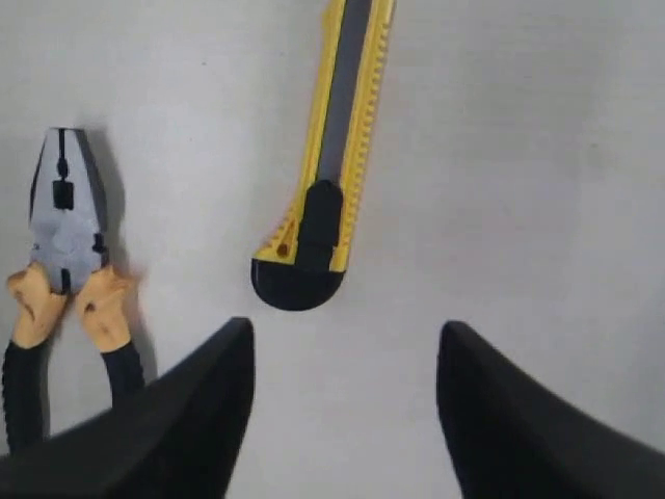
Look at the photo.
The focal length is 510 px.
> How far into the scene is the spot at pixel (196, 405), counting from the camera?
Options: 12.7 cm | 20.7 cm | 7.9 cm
7.9 cm
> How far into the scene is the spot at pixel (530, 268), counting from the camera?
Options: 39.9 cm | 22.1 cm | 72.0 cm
22.1 cm
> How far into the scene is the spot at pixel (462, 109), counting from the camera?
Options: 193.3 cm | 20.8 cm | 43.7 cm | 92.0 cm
20.8 cm
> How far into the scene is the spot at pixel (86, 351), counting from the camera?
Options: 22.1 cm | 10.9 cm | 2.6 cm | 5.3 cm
22.1 cm
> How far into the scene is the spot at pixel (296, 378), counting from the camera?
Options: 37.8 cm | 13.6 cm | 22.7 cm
22.7 cm
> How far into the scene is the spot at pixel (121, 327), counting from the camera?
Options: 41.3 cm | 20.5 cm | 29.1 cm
20.5 cm
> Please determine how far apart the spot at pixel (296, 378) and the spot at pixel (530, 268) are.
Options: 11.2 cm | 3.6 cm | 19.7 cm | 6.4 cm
11.2 cm
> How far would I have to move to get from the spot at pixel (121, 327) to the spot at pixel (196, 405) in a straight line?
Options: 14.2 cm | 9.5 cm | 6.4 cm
14.2 cm
